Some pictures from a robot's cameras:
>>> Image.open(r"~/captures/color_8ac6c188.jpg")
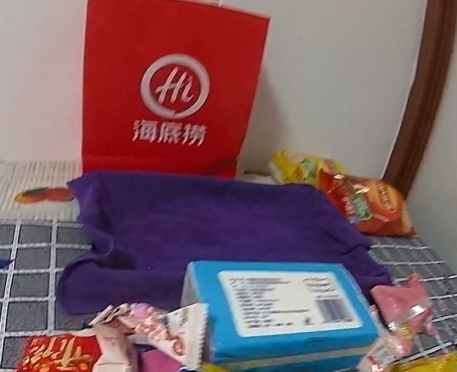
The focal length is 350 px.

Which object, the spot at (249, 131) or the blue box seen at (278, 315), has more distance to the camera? spot at (249, 131)
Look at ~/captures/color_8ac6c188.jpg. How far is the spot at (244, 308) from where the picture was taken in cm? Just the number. 24.3
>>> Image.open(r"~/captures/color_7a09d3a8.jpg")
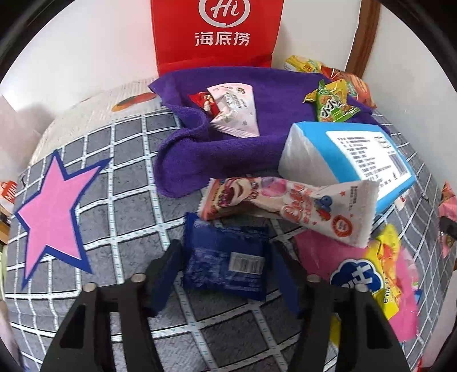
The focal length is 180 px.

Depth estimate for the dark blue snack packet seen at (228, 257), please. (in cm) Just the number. 11.3
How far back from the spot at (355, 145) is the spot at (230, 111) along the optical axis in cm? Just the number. 5.1
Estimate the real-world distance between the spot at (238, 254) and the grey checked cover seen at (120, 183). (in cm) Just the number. 12.5
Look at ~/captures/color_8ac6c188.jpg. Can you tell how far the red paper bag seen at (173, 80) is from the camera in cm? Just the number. 43.6
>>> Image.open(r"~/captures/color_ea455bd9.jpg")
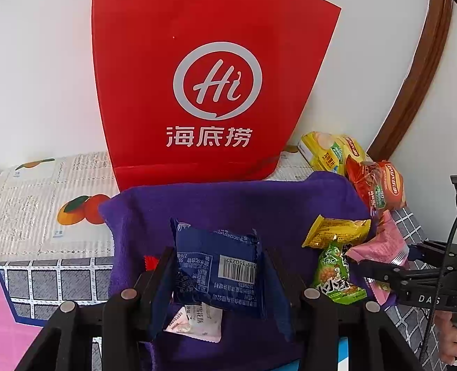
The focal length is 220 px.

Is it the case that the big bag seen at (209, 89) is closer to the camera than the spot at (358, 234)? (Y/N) Y
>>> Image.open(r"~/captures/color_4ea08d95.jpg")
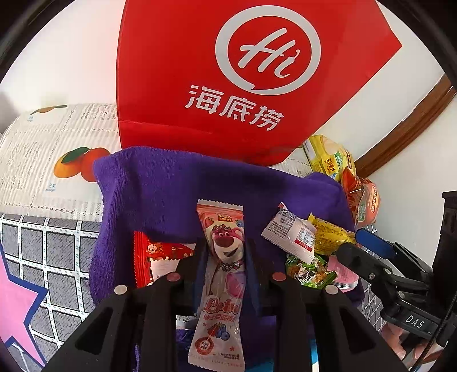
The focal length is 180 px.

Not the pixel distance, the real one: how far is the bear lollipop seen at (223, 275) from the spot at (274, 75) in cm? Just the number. 15.6
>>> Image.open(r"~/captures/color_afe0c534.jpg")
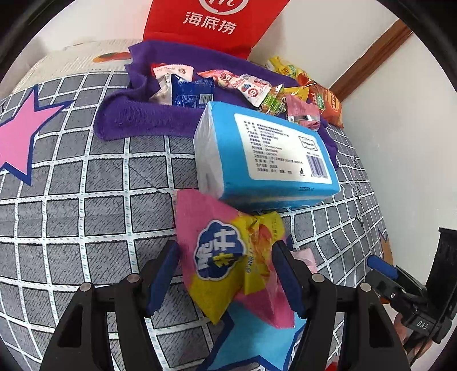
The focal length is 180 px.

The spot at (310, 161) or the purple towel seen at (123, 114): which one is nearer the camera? purple towel seen at (123, 114)
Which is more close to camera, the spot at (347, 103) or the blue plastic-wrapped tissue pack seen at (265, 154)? blue plastic-wrapped tissue pack seen at (265, 154)
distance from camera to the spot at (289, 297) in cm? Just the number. 7.6
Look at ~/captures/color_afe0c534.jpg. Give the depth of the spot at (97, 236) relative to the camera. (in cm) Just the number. 11.0
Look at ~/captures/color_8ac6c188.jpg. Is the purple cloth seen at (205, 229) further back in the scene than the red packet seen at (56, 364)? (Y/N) Y
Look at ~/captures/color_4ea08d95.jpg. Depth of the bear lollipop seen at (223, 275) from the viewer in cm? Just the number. 10.6
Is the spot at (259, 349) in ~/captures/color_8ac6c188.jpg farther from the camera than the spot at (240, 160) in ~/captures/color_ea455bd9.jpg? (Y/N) N
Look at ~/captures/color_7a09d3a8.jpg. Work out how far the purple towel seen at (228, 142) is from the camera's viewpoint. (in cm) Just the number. 12.7
